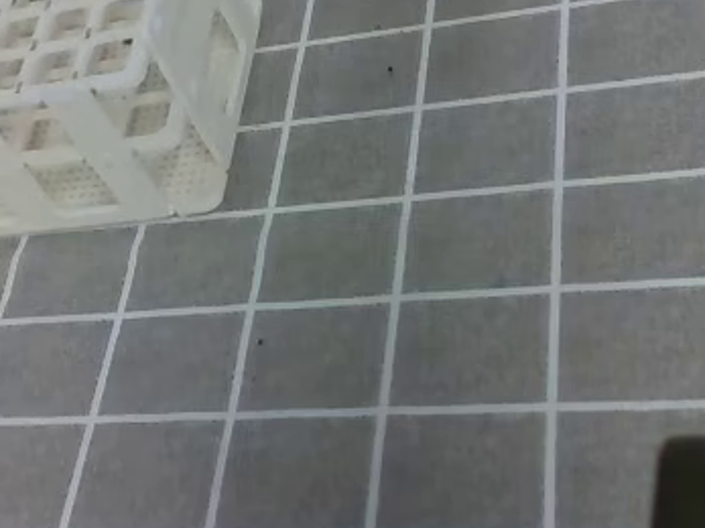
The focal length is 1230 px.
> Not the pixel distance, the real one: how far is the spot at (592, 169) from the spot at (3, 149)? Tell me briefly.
Approximately 187 mm.
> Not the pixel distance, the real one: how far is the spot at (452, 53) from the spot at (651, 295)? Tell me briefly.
Approximately 121 mm.
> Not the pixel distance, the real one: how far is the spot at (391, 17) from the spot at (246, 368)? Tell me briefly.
Approximately 147 mm.
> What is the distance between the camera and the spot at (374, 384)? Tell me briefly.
About 356 mm.
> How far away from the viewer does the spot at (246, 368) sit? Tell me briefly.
I'd say 371 mm.
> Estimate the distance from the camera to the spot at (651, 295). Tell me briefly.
348 mm, roughly.
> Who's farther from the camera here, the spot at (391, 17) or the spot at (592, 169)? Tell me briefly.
The spot at (391, 17) is farther.
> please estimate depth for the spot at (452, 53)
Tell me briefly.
Somewhere near 424 mm.
